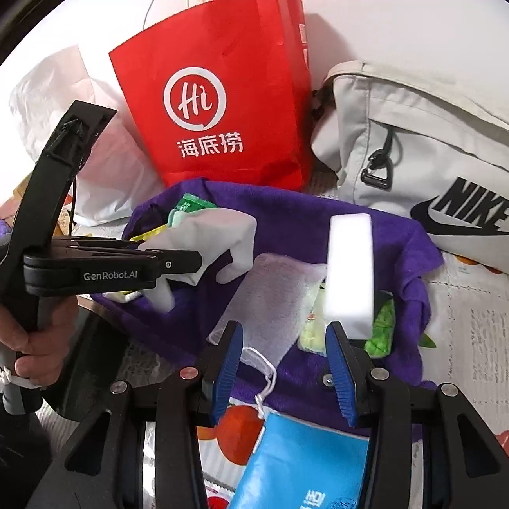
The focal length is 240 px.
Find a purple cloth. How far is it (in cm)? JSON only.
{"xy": [293, 221], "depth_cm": 27.6}
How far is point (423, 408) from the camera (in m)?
0.06
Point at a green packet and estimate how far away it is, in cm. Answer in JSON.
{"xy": [378, 347], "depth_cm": 16.7}
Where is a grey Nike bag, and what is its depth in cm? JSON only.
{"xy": [408, 143], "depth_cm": 17.9}
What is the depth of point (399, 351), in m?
0.16
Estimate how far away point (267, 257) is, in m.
0.25
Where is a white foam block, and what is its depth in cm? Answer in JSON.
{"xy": [349, 283], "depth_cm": 14.0}
